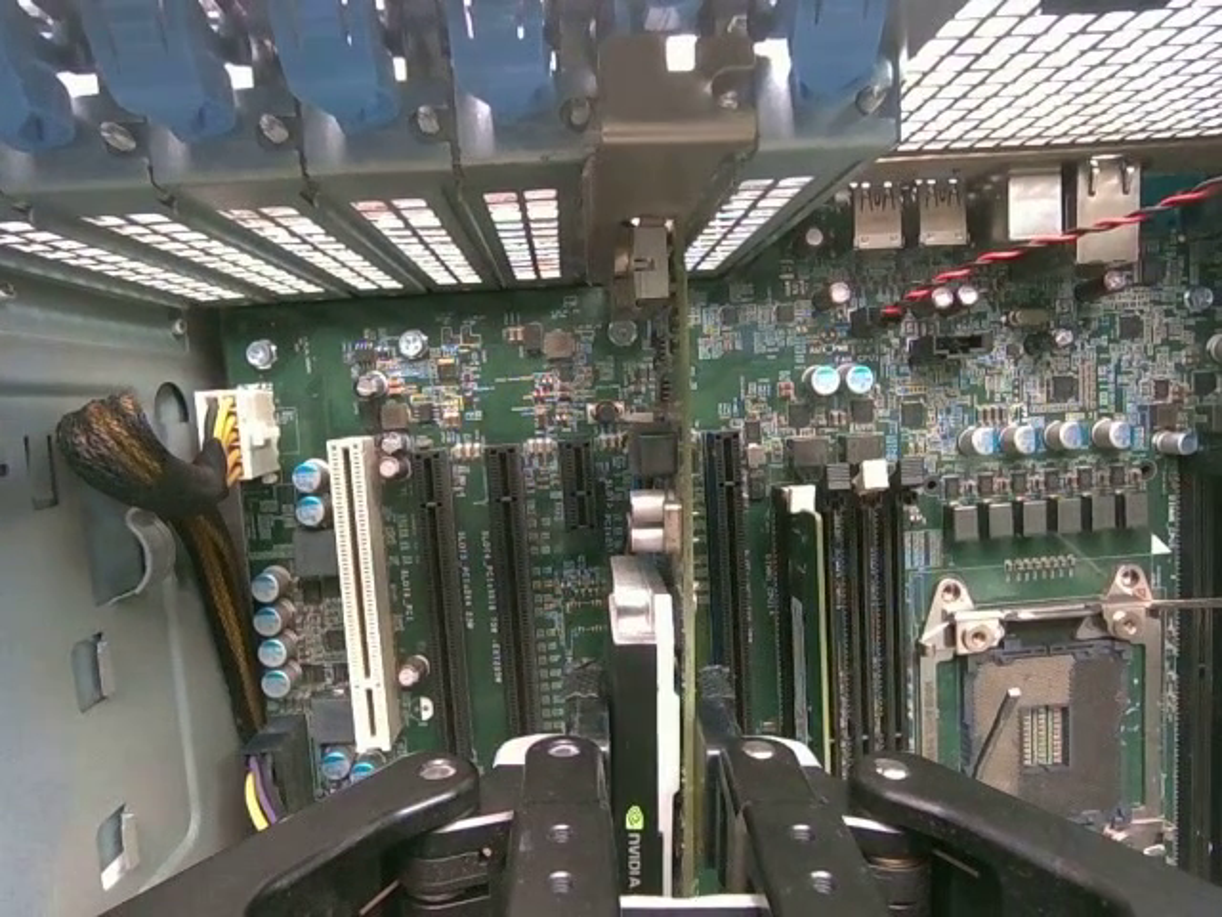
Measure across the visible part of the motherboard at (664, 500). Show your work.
Physical span ≈ 26.7 cm
Edges: (279, 471), (1178, 540)
Apparent span = √((1178 - 279)² + (540 - 471)²) = 902 px
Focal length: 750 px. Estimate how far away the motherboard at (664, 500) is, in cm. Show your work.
Distance from the camera = focal length · physical span / apparent span = 750 · 26.7 / 902 = 22.2 cm
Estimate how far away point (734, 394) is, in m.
0.216
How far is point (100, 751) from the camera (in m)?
0.156
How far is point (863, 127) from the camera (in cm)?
10.5
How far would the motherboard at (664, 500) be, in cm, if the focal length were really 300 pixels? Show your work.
Distance from the camera = focal length · physical span / apparent span = 300 · 26.7 / 902 = 8.9 cm
